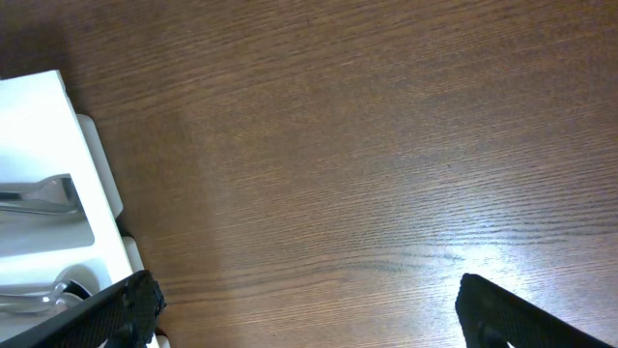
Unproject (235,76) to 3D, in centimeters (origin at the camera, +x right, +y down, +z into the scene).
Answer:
(-5.2, -7.0, 22.7)

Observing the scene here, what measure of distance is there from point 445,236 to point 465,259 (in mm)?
27

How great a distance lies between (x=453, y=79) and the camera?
21.7cm

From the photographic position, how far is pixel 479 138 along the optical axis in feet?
0.742

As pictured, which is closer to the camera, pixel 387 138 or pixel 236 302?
pixel 387 138

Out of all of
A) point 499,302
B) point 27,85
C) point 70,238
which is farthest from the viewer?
point 70,238

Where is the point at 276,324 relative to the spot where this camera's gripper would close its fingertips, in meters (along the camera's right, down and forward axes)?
(-0.026, 0.102, 0.187)

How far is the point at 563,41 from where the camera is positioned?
0.206 meters

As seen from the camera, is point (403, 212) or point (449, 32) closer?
point (449, 32)

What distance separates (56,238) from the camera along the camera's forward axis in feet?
0.856

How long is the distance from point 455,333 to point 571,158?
17.0 centimetres

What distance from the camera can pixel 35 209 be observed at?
26.0 cm

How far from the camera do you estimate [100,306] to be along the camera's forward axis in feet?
0.228

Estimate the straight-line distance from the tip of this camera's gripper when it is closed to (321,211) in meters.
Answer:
0.156

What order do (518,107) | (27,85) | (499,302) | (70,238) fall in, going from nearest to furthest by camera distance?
(499,302) → (27,85) → (518,107) → (70,238)

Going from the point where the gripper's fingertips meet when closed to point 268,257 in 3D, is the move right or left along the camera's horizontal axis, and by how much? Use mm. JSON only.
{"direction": "left", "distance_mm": 31}

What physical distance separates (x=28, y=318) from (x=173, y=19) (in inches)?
11.92

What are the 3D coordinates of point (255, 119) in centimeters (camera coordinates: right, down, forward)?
(-3.8, -4.0, 23.4)

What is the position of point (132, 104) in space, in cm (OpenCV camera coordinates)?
(-13.3, -5.2, 23.8)

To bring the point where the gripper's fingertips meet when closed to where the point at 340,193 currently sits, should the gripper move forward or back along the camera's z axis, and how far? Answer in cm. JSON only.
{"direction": "forward", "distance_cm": 15.0}

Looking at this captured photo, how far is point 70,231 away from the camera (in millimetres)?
259

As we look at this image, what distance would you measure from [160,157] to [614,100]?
33.0cm

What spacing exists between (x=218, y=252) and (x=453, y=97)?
221 millimetres

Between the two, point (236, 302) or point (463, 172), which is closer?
point (463, 172)

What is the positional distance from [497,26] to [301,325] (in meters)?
0.278

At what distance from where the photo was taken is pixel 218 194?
253 mm

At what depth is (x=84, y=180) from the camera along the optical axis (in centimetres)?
20.3
